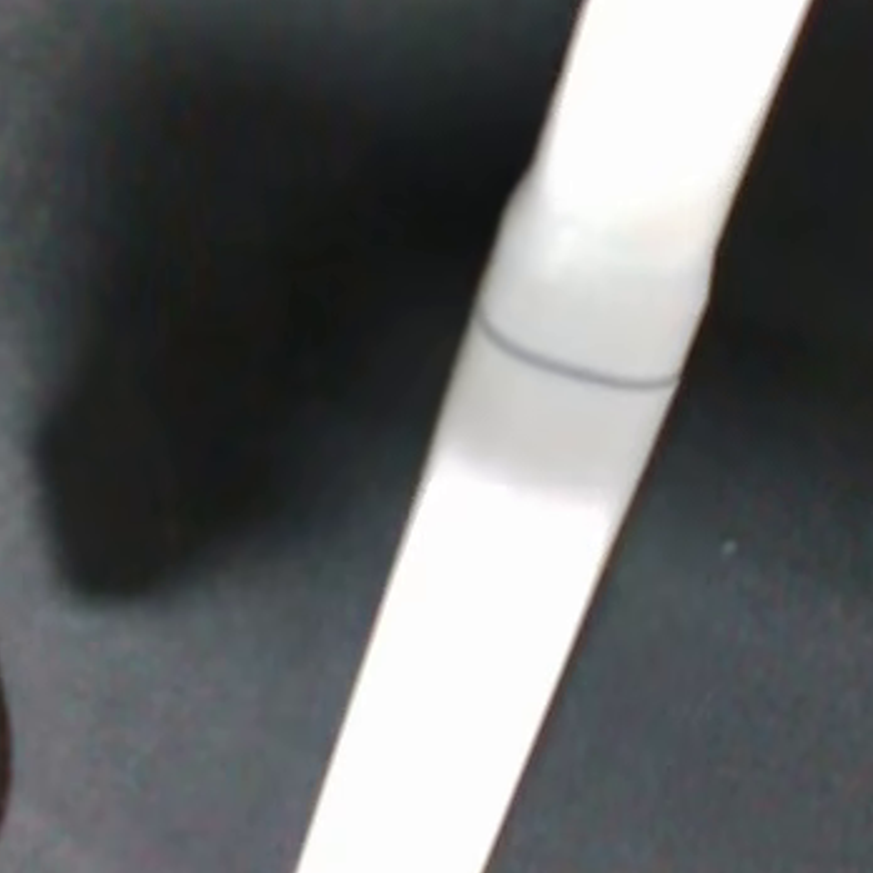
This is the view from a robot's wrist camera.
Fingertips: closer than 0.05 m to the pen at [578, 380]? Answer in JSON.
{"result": true}
